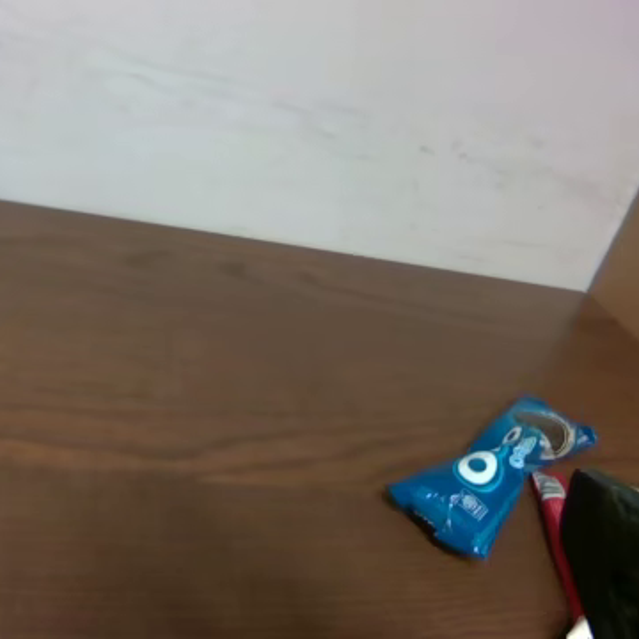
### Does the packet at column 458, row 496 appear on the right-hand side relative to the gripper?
yes

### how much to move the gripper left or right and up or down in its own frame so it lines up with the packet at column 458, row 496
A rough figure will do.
right by 11 centimeters, then down by 15 centimeters

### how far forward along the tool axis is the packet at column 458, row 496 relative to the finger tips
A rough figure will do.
17 centimeters

